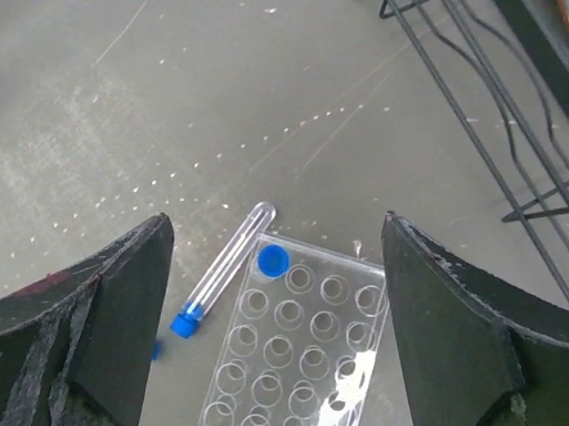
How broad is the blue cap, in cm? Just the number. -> 1.4
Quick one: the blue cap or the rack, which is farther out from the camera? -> rack
